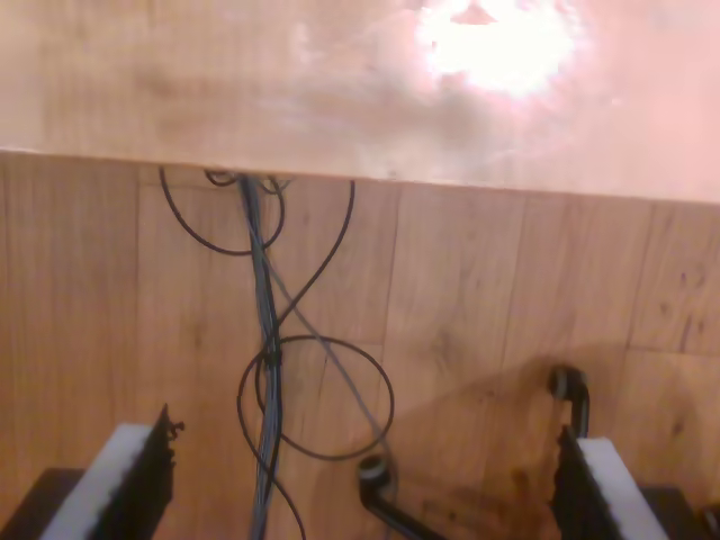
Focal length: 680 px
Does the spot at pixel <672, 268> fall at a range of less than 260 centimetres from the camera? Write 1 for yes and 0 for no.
1
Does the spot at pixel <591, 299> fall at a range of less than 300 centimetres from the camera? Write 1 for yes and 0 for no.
1
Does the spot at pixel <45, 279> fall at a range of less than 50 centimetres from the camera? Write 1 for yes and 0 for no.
0
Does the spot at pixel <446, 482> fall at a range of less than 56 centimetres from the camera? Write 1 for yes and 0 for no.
0
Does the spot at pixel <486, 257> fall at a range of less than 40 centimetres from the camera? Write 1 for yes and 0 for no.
0
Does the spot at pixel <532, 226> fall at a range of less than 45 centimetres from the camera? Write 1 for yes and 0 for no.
0
